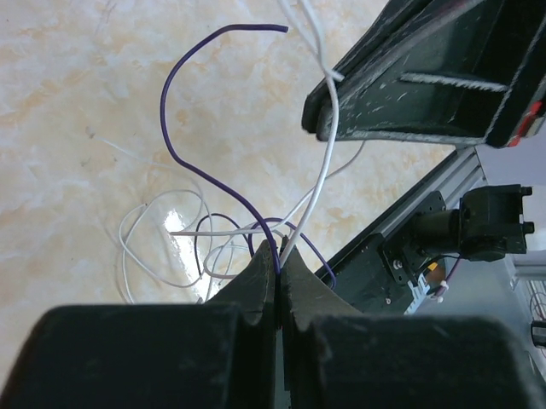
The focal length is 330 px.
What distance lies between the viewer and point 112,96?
0.276 m

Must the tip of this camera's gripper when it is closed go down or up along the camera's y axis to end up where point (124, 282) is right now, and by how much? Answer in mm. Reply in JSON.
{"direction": "down", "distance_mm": 42}

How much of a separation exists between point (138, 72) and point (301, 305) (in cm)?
28.8

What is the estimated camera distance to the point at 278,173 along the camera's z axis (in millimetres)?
372

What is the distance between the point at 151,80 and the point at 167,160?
7.4 centimetres

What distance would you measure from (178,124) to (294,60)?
18.8 cm

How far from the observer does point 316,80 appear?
0.432 metres

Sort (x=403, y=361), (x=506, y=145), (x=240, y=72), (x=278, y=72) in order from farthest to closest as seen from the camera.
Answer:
(x=278, y=72), (x=240, y=72), (x=506, y=145), (x=403, y=361)

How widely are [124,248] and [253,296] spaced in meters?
0.214

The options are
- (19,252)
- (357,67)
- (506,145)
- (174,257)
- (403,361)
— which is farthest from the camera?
(174,257)

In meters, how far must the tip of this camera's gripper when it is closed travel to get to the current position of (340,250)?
0.280

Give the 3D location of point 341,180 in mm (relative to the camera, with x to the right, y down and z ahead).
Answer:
(84, -32, 434)

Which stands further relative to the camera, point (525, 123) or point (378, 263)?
point (378, 263)

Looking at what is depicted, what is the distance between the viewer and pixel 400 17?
0.391 ft

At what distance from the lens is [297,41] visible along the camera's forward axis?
16.61 inches

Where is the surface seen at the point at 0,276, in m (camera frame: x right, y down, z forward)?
(-0.182, 0.047, 0.216)

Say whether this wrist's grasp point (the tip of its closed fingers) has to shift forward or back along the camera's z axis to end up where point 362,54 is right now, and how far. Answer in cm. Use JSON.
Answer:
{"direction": "back", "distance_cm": 3.1}

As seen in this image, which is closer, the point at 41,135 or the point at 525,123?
the point at 525,123

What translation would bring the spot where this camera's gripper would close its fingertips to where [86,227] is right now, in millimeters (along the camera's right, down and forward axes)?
(-145, -2, 101)

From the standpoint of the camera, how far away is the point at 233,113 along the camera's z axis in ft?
1.137

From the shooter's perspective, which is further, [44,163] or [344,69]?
[44,163]

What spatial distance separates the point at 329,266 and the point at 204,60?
0.266 metres

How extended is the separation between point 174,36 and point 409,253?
1.330ft

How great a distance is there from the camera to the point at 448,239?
45.2cm

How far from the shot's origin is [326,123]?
4.55 inches

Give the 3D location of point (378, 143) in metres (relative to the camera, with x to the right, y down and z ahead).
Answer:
(0.151, -0.092, 0.497)

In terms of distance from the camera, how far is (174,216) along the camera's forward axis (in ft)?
0.963
